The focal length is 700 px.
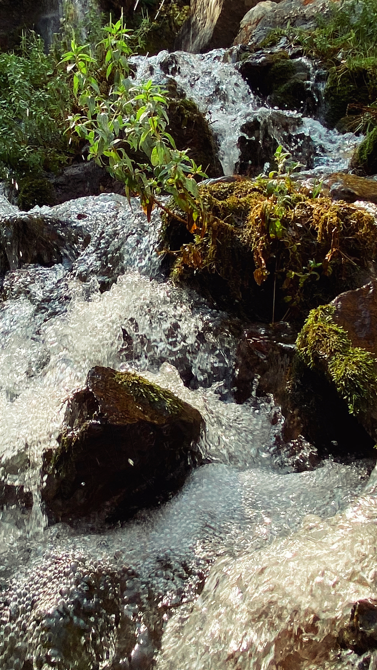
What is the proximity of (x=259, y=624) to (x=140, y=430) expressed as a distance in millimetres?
1151

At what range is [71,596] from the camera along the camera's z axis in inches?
108

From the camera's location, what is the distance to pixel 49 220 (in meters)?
6.12

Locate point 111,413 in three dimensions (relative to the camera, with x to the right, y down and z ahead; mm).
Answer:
(-365, 363, 3216)

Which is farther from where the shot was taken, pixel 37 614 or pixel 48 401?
pixel 48 401

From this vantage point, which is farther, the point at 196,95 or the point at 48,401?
the point at 196,95

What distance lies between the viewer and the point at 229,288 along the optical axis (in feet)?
15.3

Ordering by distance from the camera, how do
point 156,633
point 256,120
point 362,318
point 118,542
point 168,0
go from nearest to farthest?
point 156,633
point 118,542
point 362,318
point 256,120
point 168,0

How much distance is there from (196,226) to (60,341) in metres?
1.19

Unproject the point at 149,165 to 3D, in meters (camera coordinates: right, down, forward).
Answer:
(-0.30, -1.23, 5.09)

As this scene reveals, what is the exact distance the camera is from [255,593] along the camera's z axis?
243cm

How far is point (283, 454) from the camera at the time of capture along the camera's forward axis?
3.59 metres

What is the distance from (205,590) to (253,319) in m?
2.23

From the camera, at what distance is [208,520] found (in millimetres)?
3088

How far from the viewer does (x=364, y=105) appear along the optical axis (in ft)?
26.5

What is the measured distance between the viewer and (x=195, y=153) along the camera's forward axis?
7153 mm

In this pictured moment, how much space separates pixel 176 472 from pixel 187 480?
0.07 meters

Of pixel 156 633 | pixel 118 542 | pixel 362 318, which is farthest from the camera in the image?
pixel 362 318

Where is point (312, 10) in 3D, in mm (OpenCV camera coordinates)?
(1768, -4776, 10658)

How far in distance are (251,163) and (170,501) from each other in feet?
16.9

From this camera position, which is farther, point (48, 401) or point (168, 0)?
point (168, 0)

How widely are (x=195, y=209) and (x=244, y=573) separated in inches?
103

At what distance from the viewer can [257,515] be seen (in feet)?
10.1
